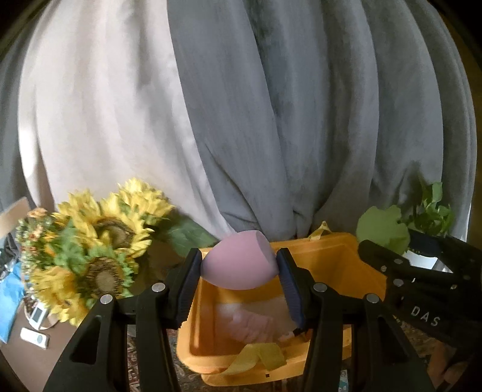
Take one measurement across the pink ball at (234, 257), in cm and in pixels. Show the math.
Actual size ≈ 3.4 cm
Edge pixels: (225, 238), (249, 289)
Apparent size = √((249 − 225)² + (289 − 238)²) = 56 px
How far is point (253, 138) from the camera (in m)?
0.253
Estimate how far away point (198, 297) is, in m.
0.217
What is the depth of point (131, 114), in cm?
22.3
